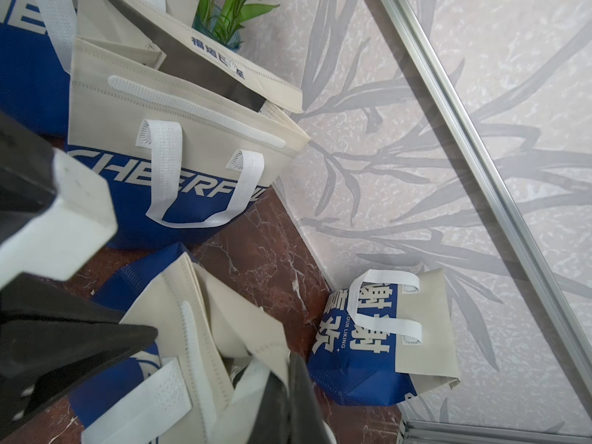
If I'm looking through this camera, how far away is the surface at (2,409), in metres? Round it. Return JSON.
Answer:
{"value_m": 0.10}
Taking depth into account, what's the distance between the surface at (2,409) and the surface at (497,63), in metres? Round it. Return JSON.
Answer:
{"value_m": 0.60}
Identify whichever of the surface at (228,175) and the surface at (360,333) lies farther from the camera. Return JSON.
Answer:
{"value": "surface at (360,333)"}
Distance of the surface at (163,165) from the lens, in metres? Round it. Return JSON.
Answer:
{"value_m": 0.21}
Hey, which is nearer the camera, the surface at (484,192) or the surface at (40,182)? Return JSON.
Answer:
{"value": "surface at (40,182)"}
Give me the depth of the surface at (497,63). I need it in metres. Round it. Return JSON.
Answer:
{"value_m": 0.40}
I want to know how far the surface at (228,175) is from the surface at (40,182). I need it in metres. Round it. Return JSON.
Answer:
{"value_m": 0.21}
